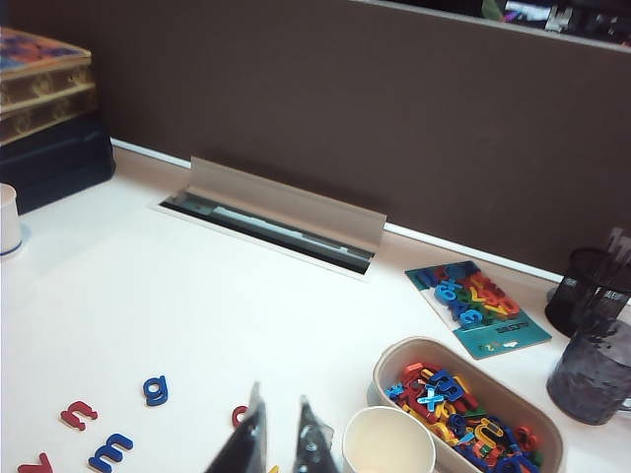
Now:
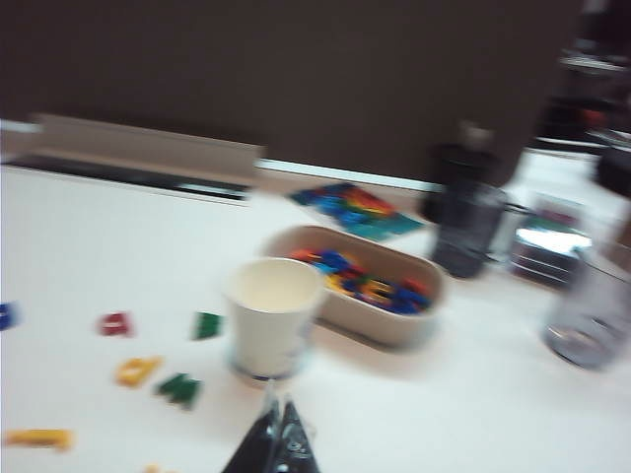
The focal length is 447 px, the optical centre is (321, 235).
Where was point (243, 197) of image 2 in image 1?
[362, 269]
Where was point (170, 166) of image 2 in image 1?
[298, 219]
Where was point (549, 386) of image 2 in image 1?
out of view
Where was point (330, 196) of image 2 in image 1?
[452, 283]
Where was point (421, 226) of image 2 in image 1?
[544, 335]
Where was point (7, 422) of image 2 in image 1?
out of view
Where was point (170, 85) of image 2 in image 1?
[309, 145]
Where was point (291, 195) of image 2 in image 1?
[413, 274]
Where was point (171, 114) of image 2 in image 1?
[306, 171]
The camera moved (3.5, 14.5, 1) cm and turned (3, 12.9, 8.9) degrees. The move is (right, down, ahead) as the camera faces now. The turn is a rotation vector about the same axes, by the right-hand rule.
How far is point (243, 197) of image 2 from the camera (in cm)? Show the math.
Same point in image 1: (362, 269)
Lens distortion: small
Without the rotation = (362, 269) rotated by (-3, -12.9, -8.9) degrees = (268, 294)
Parallax in y = 294 - 197 = 97 px
Pixels from centre = 294 - 235 = 59 px
Depth = (focal length * move down - pixels from centre * move ahead) / parallax = (447 * 14.5 - 59 * 1) / 97 = (6481.5 - 59) / 97 = 6422.5 / 97 = 66.2 cm
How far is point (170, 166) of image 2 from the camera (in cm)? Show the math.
Same point in image 1: (298, 219)
Lens distortion: small
Without the rotation = (298, 219) rotated by (-3, -12.9, -8.9) degrees = (194, 254)
Parallax in y = 254 - 166 = 88 px
Pixels from centre = 254 - 235 = 19 px
Depth = (focal length * move down - pixels from centre * move ahead) / parallax = (447 * 14.5 - 19 * 1) / 88 = (6481.5 - 19) / 88 = 6462.5 / 88 = 73.4 cm
